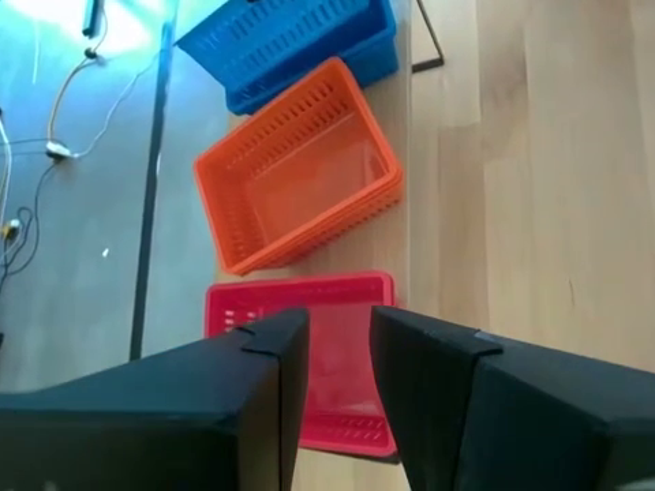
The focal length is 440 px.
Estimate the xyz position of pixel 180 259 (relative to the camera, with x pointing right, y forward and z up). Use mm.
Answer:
(-676, 1998, -66)

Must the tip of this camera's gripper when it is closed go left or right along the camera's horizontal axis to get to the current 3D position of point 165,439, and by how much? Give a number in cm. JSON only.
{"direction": "left", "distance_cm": 1.7}

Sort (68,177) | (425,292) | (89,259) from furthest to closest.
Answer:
(68,177) > (89,259) > (425,292)

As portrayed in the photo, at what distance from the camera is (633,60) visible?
0.444 metres

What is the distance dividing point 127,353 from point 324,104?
2.012 metres

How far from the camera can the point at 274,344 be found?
0.253 feet

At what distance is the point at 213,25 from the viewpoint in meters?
0.349

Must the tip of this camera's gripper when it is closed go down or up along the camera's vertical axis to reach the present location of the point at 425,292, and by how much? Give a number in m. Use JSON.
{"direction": "down", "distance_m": 0.031}

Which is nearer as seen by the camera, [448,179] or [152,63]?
[448,179]

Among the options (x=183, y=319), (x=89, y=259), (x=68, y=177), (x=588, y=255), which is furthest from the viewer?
(x=68, y=177)

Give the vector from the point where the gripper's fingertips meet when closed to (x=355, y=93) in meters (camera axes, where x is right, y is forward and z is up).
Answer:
(0.017, 0.218, 0.132)

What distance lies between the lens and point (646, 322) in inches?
15.52

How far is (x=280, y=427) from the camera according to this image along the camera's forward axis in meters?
0.066

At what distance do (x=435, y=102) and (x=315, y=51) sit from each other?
21.5 cm

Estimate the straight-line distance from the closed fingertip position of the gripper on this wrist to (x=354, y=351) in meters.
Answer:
0.235

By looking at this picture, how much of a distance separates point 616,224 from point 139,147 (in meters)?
2.395

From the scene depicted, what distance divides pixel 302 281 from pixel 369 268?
0.205 ft

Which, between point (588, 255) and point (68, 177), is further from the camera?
point (68, 177)

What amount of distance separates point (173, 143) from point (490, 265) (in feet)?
6.828

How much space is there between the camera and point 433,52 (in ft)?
1.795

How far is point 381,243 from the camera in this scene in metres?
0.355

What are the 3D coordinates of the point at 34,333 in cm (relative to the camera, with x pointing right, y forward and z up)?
(-168.7, 242.6, -50.8)

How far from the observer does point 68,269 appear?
2420 mm

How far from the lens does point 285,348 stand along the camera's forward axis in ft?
0.252

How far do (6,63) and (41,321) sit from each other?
2.423 m

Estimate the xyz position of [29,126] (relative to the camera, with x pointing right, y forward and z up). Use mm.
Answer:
(-2156, 3056, 864)

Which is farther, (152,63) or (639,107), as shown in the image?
(152,63)
